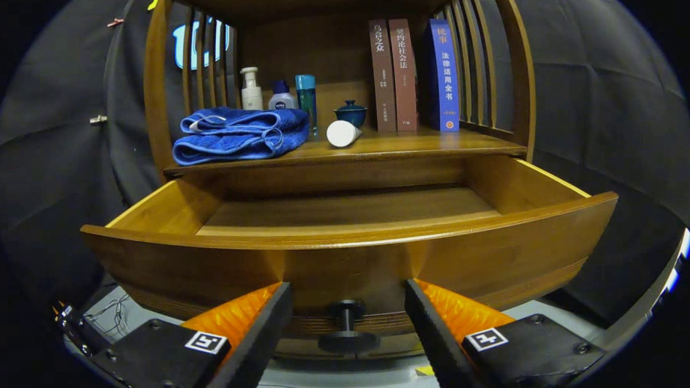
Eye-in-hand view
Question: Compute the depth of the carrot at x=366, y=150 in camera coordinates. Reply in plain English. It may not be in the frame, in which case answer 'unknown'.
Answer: unknown

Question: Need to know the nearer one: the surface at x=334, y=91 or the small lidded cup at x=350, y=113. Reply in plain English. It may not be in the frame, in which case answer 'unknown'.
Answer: The small lidded cup at x=350, y=113 is in front.

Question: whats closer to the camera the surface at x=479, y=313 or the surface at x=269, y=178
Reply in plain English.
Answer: Should be the surface at x=479, y=313.

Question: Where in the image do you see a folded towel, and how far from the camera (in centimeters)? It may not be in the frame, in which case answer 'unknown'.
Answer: x=237, y=134, 28.7 centimeters

